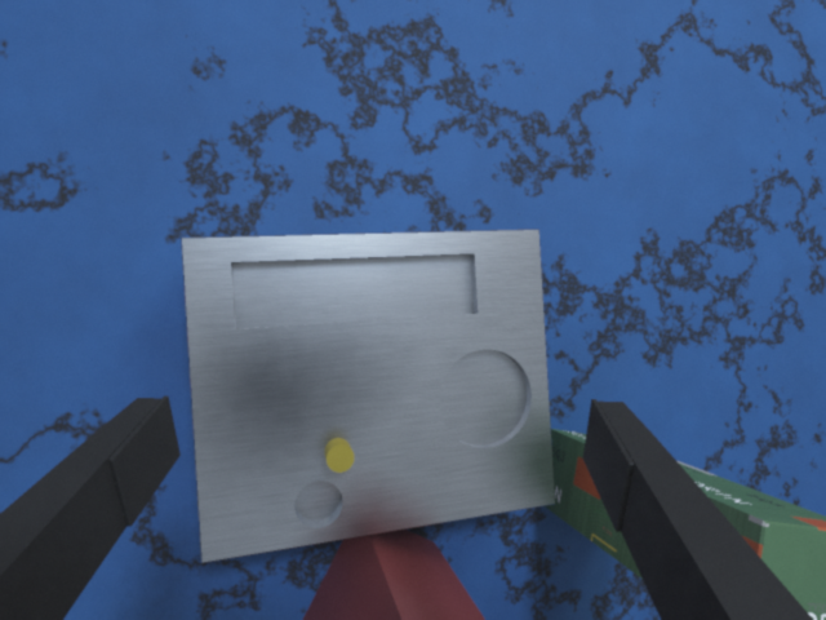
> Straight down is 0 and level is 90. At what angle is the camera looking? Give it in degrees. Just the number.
14
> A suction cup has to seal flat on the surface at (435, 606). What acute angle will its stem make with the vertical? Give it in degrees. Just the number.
90
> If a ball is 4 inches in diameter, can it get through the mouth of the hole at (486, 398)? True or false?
False
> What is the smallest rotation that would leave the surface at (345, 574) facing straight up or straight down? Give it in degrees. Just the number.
90
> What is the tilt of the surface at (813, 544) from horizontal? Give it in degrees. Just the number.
0
